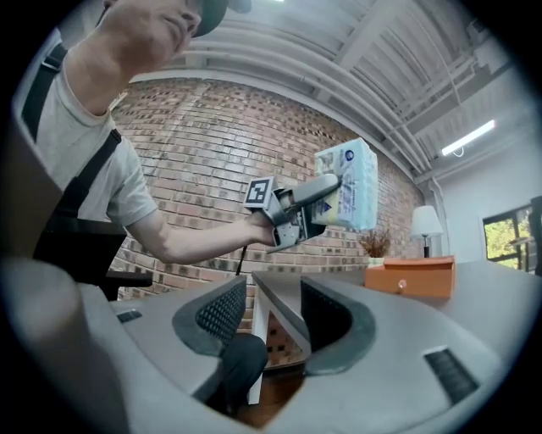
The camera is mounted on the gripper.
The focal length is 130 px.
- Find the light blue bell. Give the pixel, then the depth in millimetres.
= Not in the image.
